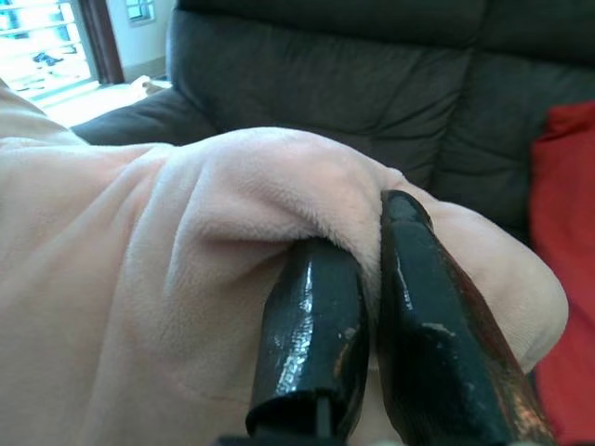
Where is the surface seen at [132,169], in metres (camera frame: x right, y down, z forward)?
(-0.050, -0.015, 0.114)

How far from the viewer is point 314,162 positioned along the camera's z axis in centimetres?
7.5

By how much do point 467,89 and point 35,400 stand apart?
2.830 feet

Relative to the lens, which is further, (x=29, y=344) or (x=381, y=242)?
(x=29, y=344)

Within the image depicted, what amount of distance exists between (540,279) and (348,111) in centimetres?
77.5

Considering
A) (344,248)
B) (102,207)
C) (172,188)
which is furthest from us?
(102,207)

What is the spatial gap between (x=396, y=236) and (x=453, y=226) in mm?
38

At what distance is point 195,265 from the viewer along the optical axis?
0.247 feet

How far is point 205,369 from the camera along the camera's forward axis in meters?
0.082

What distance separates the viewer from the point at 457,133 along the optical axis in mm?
799

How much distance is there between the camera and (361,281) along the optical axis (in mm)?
64

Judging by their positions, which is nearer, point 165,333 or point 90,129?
point 165,333

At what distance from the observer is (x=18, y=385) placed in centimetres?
9.5

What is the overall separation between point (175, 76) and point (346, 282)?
100.5cm

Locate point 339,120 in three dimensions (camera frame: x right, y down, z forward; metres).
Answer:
(0.092, -0.218, 0.836)

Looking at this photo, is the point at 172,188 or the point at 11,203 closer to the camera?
the point at 172,188

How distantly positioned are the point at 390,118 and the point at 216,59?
42.4cm

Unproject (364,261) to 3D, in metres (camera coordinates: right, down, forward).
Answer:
(0.012, 0.008, 0.067)

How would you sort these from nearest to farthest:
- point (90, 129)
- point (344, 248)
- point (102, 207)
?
point (344, 248) < point (102, 207) < point (90, 129)

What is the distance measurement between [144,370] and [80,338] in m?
0.023

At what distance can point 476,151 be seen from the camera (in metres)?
0.791

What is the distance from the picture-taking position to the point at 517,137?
75.7cm

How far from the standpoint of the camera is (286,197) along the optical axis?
69mm
